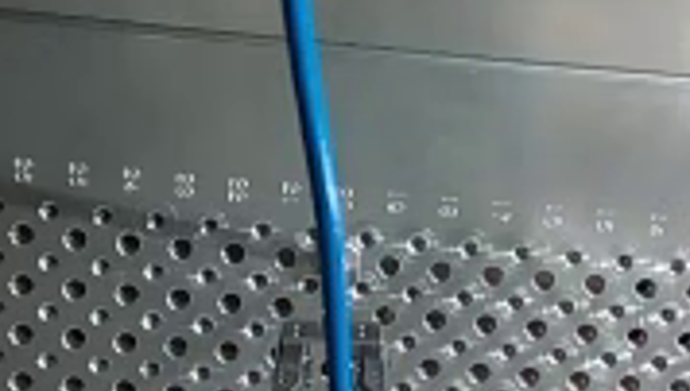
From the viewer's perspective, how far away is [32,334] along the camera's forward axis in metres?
0.45

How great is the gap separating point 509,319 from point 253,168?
115mm

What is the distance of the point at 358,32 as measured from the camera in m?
0.43

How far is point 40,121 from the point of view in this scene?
0.44 metres

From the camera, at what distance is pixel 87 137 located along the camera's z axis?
0.44 metres

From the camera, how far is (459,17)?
42.9 cm

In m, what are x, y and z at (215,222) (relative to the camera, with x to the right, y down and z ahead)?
(-0.050, 0.010, 0.447)

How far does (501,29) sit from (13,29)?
175 millimetres

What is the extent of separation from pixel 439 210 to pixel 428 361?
0.205 ft

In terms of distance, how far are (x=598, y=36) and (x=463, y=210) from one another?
79mm

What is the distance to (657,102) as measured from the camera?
435 millimetres

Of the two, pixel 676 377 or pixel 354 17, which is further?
pixel 676 377

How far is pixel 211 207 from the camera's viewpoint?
442mm

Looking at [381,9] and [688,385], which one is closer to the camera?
[381,9]

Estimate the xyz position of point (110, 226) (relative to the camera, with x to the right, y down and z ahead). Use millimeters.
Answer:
(-89, 12, 444)

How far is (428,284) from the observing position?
0.45 metres

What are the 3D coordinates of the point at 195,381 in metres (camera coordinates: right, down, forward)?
(-0.059, 0.073, 0.457)

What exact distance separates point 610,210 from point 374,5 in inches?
4.62

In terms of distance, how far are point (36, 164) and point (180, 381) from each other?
0.10 metres

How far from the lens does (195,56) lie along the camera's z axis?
431 mm
